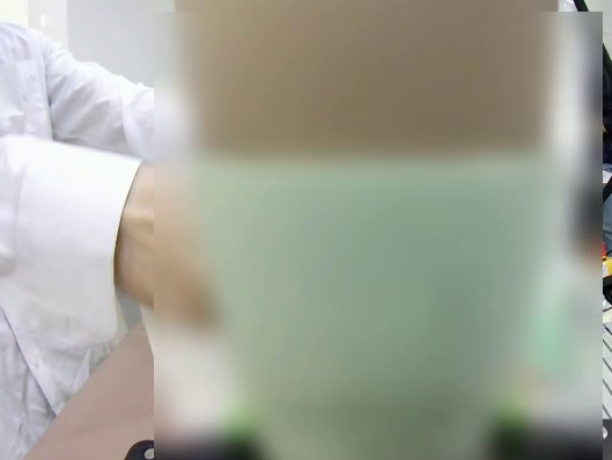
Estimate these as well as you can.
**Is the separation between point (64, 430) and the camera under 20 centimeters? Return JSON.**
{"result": false}

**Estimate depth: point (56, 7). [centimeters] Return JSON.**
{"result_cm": 158.5}

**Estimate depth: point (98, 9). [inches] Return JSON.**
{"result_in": 71.9}

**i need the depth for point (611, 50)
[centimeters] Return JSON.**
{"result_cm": 290.1}

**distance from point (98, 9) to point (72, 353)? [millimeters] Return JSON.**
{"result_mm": 2007}

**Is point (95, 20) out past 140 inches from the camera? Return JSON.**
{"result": false}

